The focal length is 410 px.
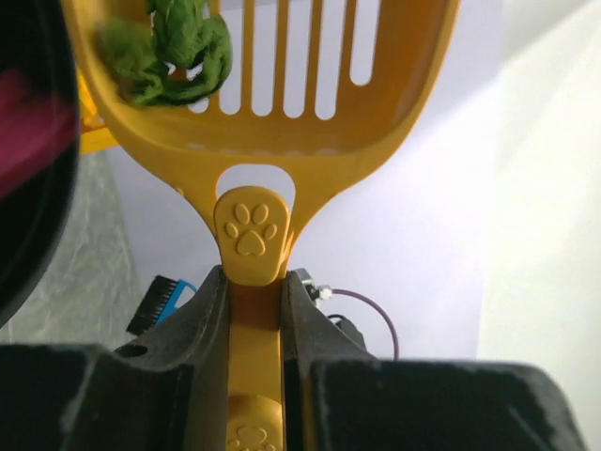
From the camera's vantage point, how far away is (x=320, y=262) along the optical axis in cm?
98.1

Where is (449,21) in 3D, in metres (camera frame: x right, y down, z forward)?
(0.036, -0.049, 0.099)

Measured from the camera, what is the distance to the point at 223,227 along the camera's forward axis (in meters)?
0.114

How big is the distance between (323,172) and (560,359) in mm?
1337

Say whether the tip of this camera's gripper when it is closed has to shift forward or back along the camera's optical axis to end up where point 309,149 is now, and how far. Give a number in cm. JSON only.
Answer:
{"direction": "back", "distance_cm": 2.8}

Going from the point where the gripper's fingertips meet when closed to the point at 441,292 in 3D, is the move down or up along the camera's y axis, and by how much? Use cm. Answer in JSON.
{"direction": "down", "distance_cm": 15.2}

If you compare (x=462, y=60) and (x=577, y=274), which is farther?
(x=577, y=274)

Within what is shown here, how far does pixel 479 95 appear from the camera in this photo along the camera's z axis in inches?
35.68

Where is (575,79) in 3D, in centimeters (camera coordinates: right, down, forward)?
(60.2, -32.1, 92.1)

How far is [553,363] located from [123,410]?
4.611ft

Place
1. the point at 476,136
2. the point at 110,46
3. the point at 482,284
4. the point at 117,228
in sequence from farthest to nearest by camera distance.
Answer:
the point at 482,284
the point at 476,136
the point at 117,228
the point at 110,46

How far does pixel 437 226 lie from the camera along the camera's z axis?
99.2cm

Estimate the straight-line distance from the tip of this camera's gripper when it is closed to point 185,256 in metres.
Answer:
0.847

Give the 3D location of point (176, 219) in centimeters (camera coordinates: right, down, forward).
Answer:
(-28.9, -1.4, 92.5)

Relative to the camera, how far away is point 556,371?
1.185 meters

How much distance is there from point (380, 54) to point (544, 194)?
104.6 cm

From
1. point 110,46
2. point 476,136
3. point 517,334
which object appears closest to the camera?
point 110,46

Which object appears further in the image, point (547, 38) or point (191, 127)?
point (547, 38)

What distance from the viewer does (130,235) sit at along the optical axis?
91.8 cm

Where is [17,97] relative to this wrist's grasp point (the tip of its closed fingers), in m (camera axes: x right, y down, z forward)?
(-0.123, -0.081, 0.039)

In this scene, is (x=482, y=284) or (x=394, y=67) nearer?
(x=394, y=67)

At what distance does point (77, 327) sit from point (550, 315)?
1.146 m

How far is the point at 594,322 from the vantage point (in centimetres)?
114.5

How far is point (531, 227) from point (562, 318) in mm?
301

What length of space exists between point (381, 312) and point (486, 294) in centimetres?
28.7

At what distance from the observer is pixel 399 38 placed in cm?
11.3

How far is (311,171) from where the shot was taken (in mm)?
119
